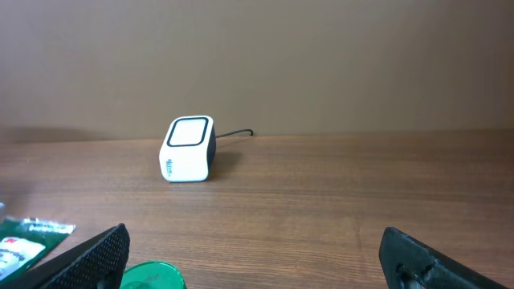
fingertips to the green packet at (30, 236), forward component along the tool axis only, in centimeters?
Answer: 21.3
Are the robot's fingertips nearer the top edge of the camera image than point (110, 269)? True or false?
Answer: True
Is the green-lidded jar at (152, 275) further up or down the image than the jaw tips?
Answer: Down
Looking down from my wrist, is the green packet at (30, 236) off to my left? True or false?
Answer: True
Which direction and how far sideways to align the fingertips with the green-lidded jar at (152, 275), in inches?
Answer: 3.2 to the left
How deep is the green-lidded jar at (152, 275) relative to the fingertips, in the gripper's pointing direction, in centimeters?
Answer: 7.3
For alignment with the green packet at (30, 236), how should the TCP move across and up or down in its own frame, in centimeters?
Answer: 32.8 to the left, then 20.8 down
